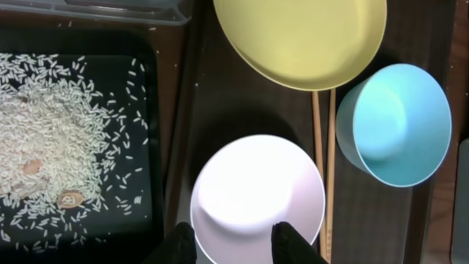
Lining my fingers up with the blue bowl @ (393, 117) takes a sideways move of 18.5 cm right.
The fingertips would draw even with the blue bowl after a forward move of 22.8 cm.
